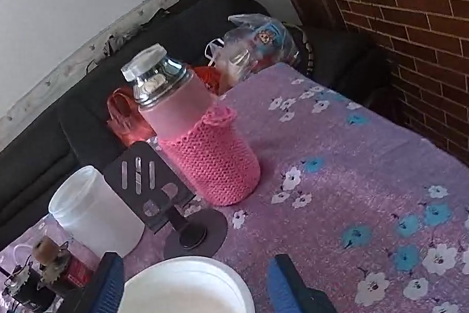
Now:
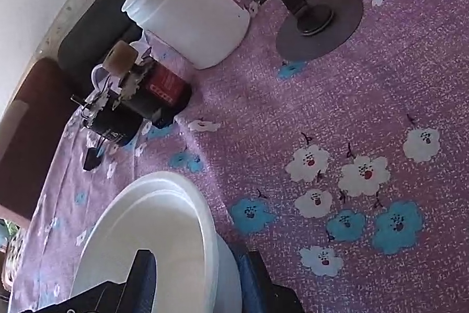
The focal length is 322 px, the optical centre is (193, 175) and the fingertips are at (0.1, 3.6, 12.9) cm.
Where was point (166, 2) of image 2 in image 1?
[85, 214]
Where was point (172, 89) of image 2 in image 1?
[84, 278]
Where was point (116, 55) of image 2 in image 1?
[43, 248]
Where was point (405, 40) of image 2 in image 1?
[250, 259]
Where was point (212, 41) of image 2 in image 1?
[115, 244]
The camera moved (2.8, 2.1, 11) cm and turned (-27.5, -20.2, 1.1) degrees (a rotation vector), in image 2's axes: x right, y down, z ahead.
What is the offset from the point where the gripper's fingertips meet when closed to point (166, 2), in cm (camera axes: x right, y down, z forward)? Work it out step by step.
Match in image 1: (85, 214)
Lens distortion: too large to triangulate
Depth by eye ≈ 25.8 cm
Right of the camera ≈ -2.5 cm
Down from the camera ≈ -15.5 cm
From the fingertips = (right, down, depth) − fingertips = (-2.5, -15.5, 25.8) − (0.1, 3.6, 12.9) = (-2.6, -19.1, 12.9) cm
Between the fingers? no
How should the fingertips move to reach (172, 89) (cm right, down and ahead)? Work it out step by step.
Match in image 1: (84, 278)
Lens distortion: too large to triangulate
Depth by eye ≈ 31.6 cm
Right of the camera ≈ -2.1 cm
Down from the camera ≈ -8.7 cm
From the fingertips = (right, down, depth) − fingertips = (-2.1, -8.7, 31.6) − (0.1, 3.6, 12.9) = (-2.2, -12.3, 18.7) cm
Between the fingers? no
